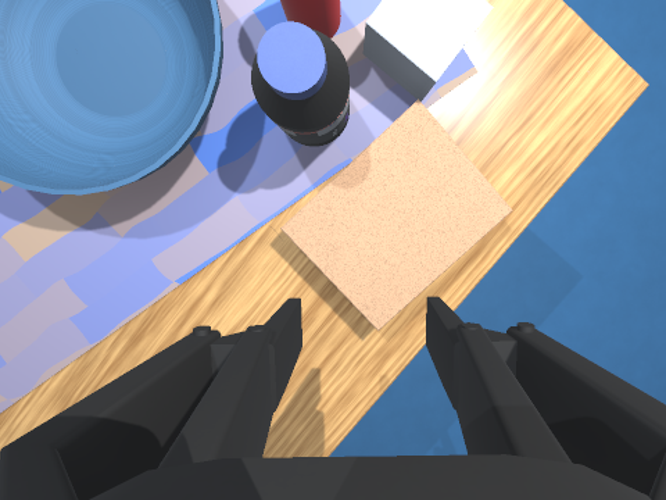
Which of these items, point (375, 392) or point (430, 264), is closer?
point (430, 264)

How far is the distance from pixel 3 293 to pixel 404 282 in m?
0.291

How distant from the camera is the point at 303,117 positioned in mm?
206

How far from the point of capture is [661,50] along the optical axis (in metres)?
0.906

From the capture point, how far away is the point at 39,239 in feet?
1.004

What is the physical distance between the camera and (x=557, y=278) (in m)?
0.991

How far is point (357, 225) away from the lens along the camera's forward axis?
26.5cm

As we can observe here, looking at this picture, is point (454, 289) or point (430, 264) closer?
point (430, 264)

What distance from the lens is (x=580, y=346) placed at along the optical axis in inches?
39.84

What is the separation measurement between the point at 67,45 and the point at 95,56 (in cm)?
1.9

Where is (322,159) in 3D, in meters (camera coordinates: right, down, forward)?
(-0.007, -0.065, 0.289)

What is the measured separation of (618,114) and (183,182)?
319 mm

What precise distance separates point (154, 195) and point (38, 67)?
10.8 cm

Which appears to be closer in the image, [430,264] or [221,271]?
[430,264]

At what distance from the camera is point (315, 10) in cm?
22.9

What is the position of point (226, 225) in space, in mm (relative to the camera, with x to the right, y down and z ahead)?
(-76, -17, 299)

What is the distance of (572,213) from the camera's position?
967 mm
